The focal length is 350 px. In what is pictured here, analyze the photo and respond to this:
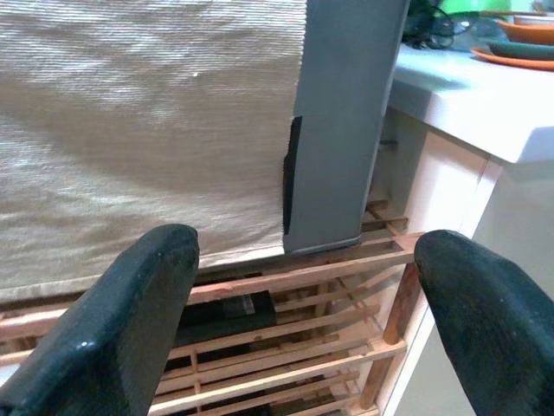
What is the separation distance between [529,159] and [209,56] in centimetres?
28.8

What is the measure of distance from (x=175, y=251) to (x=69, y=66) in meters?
0.17

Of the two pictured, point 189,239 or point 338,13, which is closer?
point 189,239

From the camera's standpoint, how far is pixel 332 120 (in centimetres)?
29.1

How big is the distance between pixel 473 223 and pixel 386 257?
3.71 inches

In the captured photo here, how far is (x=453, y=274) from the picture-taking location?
0.266ft

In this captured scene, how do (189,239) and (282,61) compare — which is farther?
(282,61)

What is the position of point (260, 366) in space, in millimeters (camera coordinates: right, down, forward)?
(-27, 215, 475)

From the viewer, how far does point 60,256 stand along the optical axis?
0.880 feet

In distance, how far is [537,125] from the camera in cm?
28.4

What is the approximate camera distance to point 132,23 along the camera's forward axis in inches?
7.65

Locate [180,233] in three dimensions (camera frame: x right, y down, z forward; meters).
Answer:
(-0.026, 0.007, 0.090)

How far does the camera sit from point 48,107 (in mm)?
207

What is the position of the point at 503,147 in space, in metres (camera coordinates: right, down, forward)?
(0.191, -0.051, 0.299)

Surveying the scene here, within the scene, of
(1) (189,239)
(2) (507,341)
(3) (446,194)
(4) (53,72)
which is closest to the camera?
(2) (507,341)

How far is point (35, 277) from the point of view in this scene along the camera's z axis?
0.894 feet

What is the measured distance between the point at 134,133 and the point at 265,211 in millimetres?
127

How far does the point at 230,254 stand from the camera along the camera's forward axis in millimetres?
317

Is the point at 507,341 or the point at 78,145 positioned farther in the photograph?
the point at 78,145

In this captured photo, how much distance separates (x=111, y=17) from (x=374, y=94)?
0.659 ft

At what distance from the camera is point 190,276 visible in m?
0.10

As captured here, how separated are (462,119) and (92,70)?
301mm

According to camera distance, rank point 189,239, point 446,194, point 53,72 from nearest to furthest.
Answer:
point 189,239, point 53,72, point 446,194
